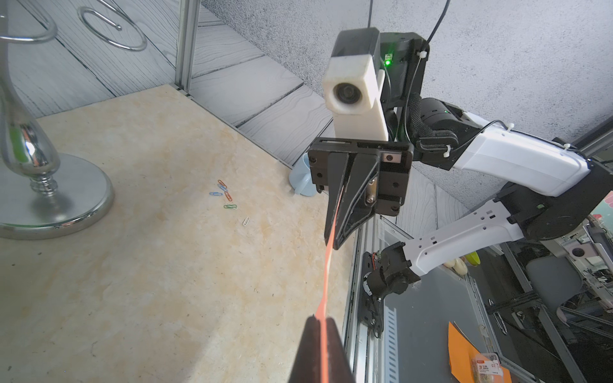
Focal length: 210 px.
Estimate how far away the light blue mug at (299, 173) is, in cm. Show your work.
Physical size ≈ 9.8 cm
Edge pixels: (296, 161), (305, 195)
Apparent size = √((305 − 296)² + (195 − 161)²) = 35 px
Distance = focal length × physical size ÷ apparent size = 210 × 9.8 ÷ 35 = 58.8 cm
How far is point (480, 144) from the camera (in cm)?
27.0
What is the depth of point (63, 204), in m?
0.32
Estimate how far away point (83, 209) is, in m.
0.33
